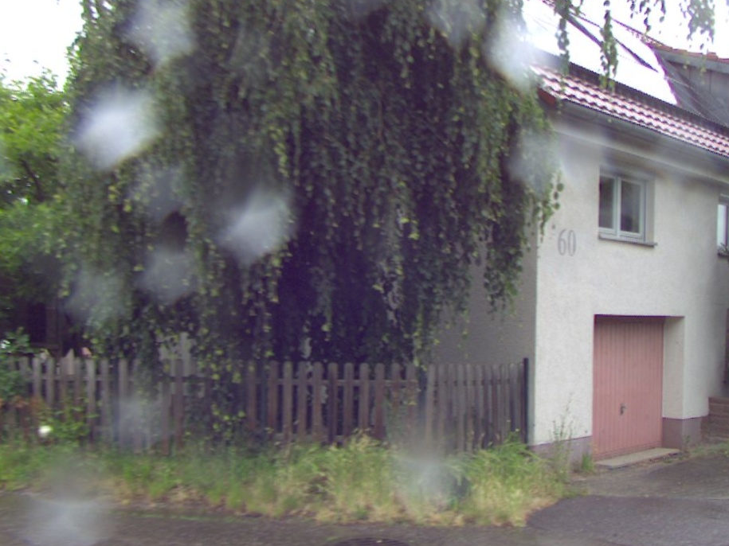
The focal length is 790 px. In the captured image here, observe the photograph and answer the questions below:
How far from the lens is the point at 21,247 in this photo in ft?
34.3

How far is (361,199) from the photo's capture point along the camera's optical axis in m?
7.09

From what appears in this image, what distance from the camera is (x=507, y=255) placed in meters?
7.75

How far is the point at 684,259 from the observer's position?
11.7 metres

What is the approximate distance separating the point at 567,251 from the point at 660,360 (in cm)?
330

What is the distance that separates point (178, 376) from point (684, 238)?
7550 millimetres

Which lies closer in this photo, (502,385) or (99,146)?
(99,146)

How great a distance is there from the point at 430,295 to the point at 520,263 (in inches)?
46.3

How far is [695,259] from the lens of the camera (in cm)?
1188

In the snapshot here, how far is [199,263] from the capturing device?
756 centimetres

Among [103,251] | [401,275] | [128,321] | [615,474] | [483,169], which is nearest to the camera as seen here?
[483,169]

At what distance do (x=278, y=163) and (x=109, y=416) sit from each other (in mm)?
3637

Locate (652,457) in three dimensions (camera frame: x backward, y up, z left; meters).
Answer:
(-10.78, -2.41, -3.91)

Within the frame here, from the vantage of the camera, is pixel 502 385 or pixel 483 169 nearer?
pixel 483 169

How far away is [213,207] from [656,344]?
7.55m

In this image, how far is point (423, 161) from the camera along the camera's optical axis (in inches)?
286

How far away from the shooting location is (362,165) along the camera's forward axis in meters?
6.76

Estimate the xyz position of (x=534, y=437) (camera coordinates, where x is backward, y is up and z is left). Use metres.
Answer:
(-9.11, -1.83, -1.95)

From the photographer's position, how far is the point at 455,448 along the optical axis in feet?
27.6

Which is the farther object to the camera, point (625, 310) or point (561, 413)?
point (625, 310)

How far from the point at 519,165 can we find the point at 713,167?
5.46m

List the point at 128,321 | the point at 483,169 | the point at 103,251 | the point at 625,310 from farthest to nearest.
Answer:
the point at 625,310 → the point at 128,321 → the point at 103,251 → the point at 483,169

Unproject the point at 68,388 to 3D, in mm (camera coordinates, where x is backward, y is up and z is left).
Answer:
(-8763, -1258, 3366)
